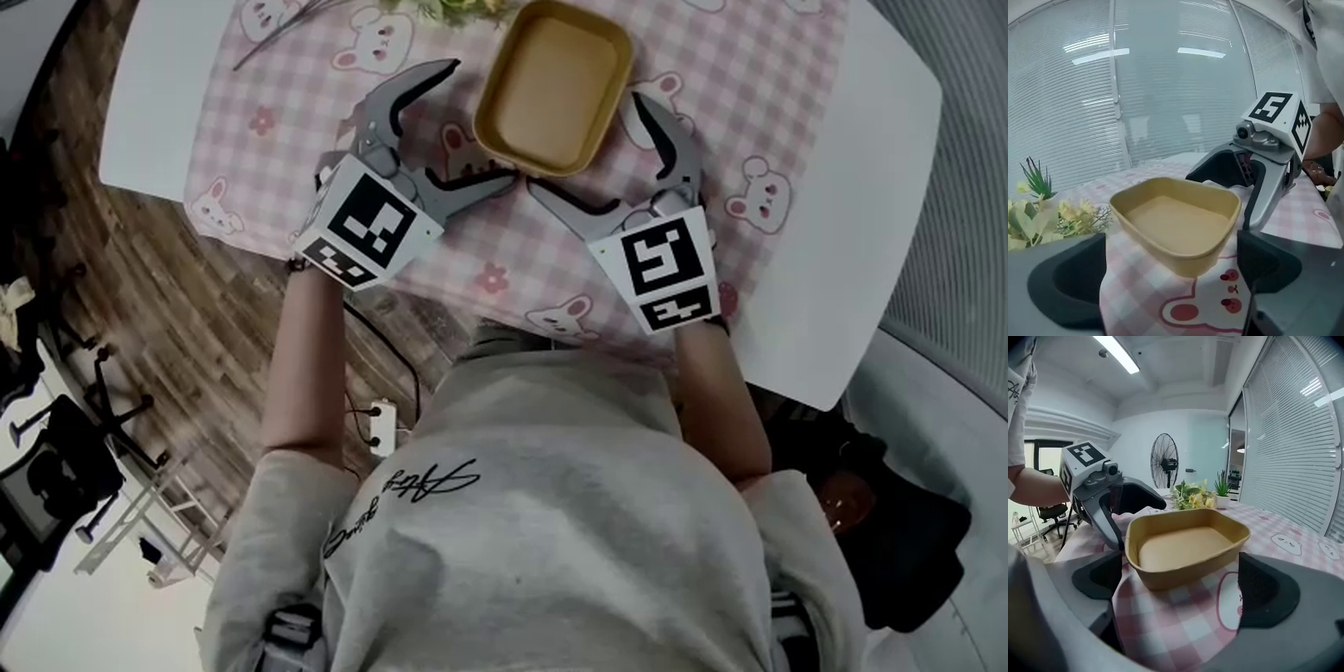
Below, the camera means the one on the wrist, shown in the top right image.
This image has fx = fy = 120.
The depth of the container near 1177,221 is 6.8 in.
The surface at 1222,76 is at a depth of 31.4 in.
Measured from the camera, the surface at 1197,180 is 8.8 in away.
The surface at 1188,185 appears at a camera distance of 7.9 in.
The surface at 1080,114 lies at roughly 24.3 in from the camera.
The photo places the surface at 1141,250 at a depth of 5.2 in.
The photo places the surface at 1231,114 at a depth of 34.8 in.
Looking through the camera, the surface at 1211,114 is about 33.0 in away.
